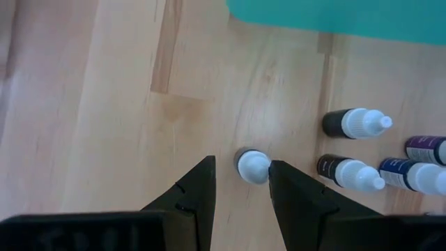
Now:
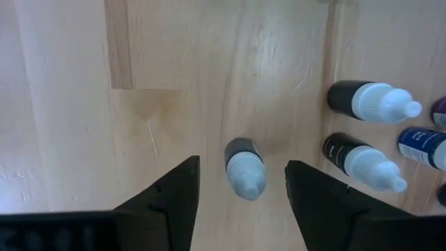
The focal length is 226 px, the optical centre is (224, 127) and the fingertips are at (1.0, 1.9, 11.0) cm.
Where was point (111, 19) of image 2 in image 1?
[163, 39]
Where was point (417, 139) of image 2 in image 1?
[394, 165]
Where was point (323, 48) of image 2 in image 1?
[319, 85]
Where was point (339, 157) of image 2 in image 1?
[331, 169]
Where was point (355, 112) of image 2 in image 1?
[345, 130]
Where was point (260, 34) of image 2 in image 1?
[273, 68]
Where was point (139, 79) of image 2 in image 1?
[174, 86]
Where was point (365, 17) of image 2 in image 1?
[351, 67]
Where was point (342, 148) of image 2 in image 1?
[333, 161]
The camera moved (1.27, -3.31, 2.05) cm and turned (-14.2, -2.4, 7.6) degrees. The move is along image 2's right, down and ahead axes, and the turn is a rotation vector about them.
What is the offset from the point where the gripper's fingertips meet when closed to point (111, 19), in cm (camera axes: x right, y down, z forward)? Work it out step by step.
Match in image 1: (163, 39)
Lens distortion: small
Without the rotation = (163, 39) rotated by (14.2, 2.4, -7.6) degrees = (149, -22)
Parallax in y = -22 − 19 = -41 px
Pixels from centre = -22 − 127 = -149 px
Depth = (focal length × move down − pixels from centre × move ahead) / parallax = (226 × (-3.31) − (-149) × 2.05) / (-41) = (-748.06 − (-305.45)) / (-41) = -442.61 / (-41) = 10.8 cm
Right of the camera = (x − centre x) × depth / focal length = (111 − 224) × 10.8 / 226 = -5.4 cm
Down from the camera = (y − centre y) × depth / focal length = (19 − 127) × 10.8 / 226 = -5.2 cm
Offset = (right, down, depth) − fingertips = (-5.4, -5.2, 10.8) − (1.0, 1.9, 11.0) = (-6.4, -7.1, -0.2) cm
Is that point where the fingertips would close? no
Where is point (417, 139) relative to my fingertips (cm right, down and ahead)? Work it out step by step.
Match in image 1: (394, 165)
Lens distortion: small
Without the rotation = (394, 165) rotated by (14.2, 2.4, -7.6) degrees = (410, 85)
Parallax in y = 85 − 139 = -54 px
Pixels from centre = 85 − 127 = -42 px
Depth = (focal length × move down − pixels from centre × move ahead) / parallax = (226 × (-3.31) − (-42) × 2.05) / (-54) = (-748.06 − (-86.1)) / (-54) = -661.96 / (-54) = 12.3 cm
Right of the camera = (x − centre x) × depth / focal length = (417 − 224) × 12.3 / 226 = 10.5 cm
Down from the camera = (y − centre y) × depth / focal length = (139 − 127) × 12.3 / 226 = 0.7 cm
Offset = (right, down, depth) − fingertips = (10.5, 0.7, 12.3) − (1.0, 1.9, 11.0) = (9.5, -1.2, 1.3) cm
Is that point where the fingertips would close? no
